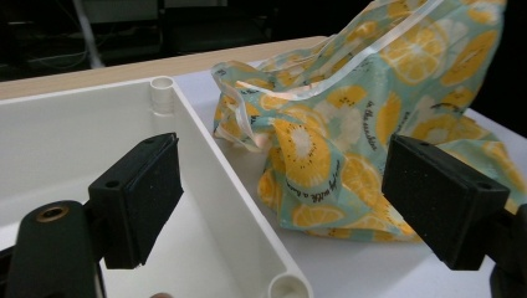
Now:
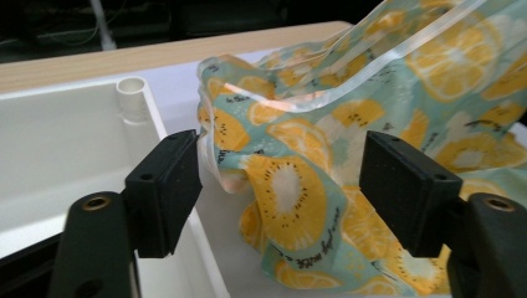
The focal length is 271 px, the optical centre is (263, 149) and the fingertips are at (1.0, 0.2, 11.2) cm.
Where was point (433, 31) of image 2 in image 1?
[398, 32]
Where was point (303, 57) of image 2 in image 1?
[296, 62]
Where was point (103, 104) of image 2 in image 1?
[136, 99]
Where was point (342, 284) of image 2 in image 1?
[345, 216]
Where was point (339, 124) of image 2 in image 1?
[333, 107]
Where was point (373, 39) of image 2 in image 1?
[353, 44]
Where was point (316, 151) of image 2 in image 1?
[316, 129]
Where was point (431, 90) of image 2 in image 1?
[401, 75]
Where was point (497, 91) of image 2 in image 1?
[452, 78]
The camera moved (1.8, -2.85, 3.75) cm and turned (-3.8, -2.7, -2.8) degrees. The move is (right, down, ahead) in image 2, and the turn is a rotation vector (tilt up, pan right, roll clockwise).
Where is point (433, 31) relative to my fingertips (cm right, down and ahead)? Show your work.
In image 1: (398, 32)
Lens distortion: small
With the camera's turn undone = (398, 32) rotated by (3.8, 2.7, 2.8) degrees = (425, 14)
Shift in y = 14 - 31 = -17 px
Pixels from centre = 14 - 149 = -135 px
Depth = (focal length * move down - pixels from centre * move ahead) / shift = (271 * (-2.85) - (-135) * 3.75) / (-17) = (-772.35 - (-506.25)) / (-17) = -266.1 / (-17) = 15.7 cm
Right of the camera: about 10.0 cm
Down from the camera: about -6.9 cm
From the fingertips = (right, down, depth) - fingertips = (10.0, -6.9, 15.7) - (1.0, 0.2, 11.2) = (9.0, -7.1, 4.5) cm
Would the fingertips close on that exact spot? no
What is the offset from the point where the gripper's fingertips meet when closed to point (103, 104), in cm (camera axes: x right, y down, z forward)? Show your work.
In image 1: (136, 99)
Lens distortion: small
With the camera's turn undone = (136, 99) rotated by (3.8, 2.7, 2.8) degrees = (152, 76)
Shift in x = 152 - 103 = 49 px
Pixels from centre = 152 - 263 = -111 px
Depth = (focal length * move right - pixels from centre * move ahead) / shift = (271 * 1.8 - (-111) * 3.75) / 49 = (487.8 - (-416.25)) / 49 = 904.05 / 49 = 18.4 cm
Right of the camera = (x - centre x) * depth / focal length = (103 - 263) * 18.4 / 271 = -10.9 cm
Down from the camera = (y - centre y) * depth / focal length = (104 - 149) * 18.4 / 271 = -3.1 cm
From the fingertips = (right, down, depth) - fingertips = (-10.9, -3.1, 18.4) - (1.0, 0.2, 11.2) = (-11.9, -3.3, 7.2) cm
Would the fingertips close on that exact spot? no
